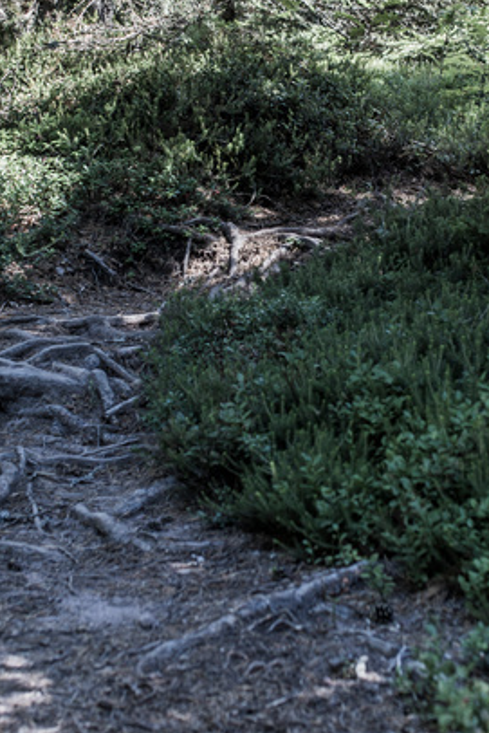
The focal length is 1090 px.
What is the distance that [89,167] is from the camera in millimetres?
11122

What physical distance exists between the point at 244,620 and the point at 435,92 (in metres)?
9.90

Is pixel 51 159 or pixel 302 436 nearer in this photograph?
pixel 302 436

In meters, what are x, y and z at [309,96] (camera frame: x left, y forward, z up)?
(-0.75, 12.28, 3.11)

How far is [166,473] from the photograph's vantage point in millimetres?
6596

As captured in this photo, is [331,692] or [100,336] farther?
[100,336]

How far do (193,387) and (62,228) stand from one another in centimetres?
420

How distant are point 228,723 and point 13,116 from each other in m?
9.52

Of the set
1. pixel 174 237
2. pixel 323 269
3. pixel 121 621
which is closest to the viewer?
pixel 121 621

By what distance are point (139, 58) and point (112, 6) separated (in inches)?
33.6

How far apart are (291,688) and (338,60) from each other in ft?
32.9

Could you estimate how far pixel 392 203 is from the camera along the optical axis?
11072 mm

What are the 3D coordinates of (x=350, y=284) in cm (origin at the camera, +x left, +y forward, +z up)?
(-78, 801, 61)

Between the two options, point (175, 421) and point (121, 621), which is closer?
point (121, 621)

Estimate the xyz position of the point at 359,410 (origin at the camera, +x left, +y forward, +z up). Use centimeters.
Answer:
(-61, 586, -22)

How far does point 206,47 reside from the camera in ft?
41.9

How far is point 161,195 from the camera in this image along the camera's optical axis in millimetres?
10876

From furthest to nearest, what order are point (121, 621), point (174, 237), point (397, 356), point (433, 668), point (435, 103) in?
point (435, 103)
point (174, 237)
point (397, 356)
point (121, 621)
point (433, 668)

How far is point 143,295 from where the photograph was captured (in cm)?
1004

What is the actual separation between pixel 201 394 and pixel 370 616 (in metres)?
2.21

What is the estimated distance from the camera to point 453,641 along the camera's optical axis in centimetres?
452

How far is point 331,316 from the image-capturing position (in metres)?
7.47

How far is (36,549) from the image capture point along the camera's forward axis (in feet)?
19.3
